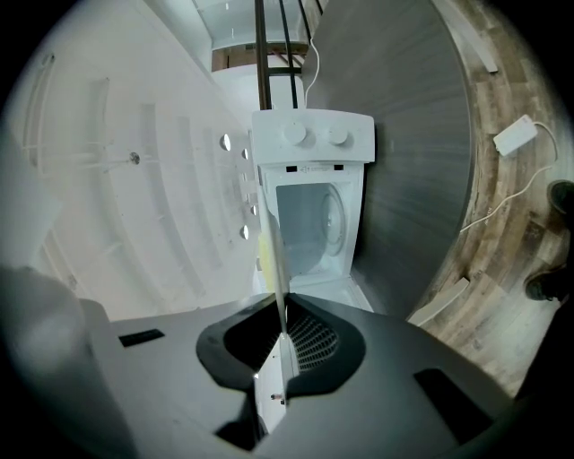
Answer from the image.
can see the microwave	True
